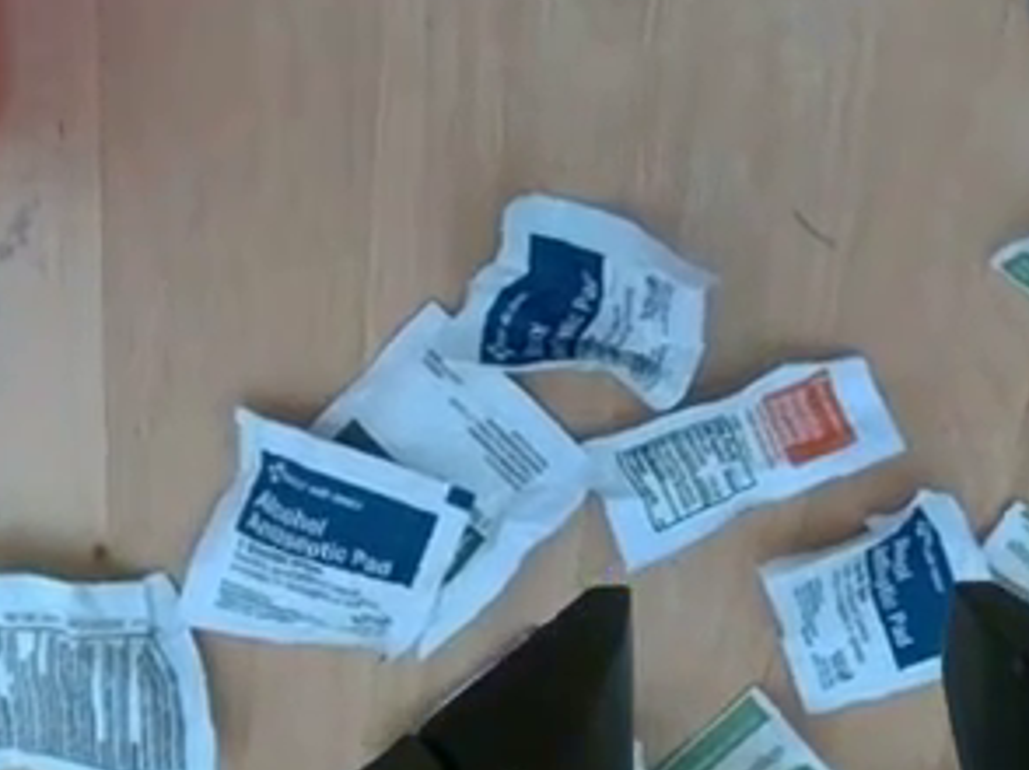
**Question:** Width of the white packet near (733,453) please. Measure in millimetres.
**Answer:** roughly 23 mm

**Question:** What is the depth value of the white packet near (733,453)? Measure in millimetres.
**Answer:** roughly 234 mm

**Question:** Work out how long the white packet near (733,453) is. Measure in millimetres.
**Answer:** roughly 61 mm

